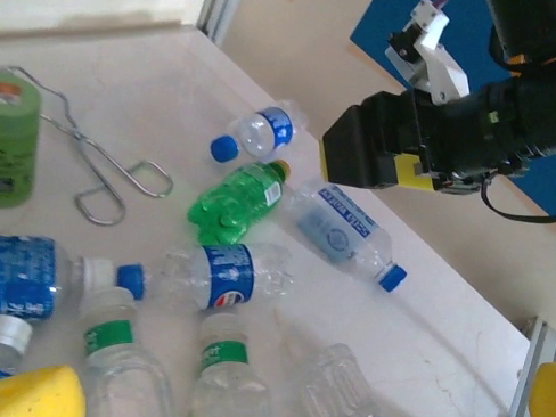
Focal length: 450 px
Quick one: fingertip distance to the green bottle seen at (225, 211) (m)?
0.353 m
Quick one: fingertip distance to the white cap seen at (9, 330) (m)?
0.276 m
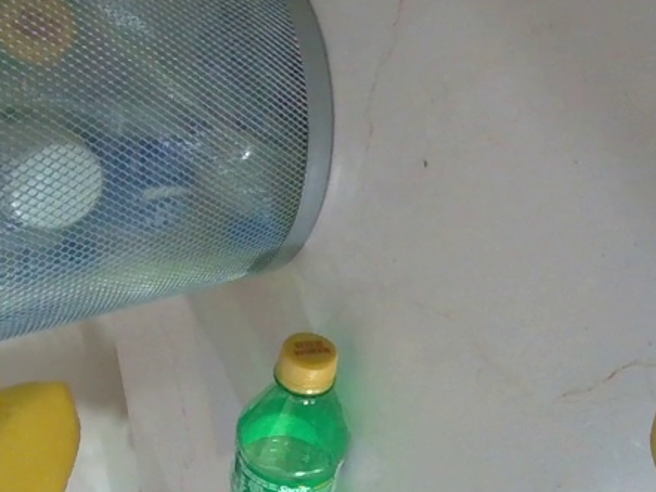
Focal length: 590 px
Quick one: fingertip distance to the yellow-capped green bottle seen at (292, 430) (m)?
0.221 m
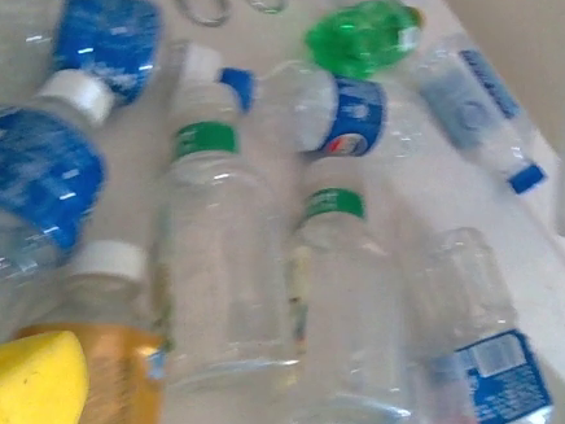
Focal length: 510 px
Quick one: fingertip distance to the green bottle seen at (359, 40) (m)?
0.320 m
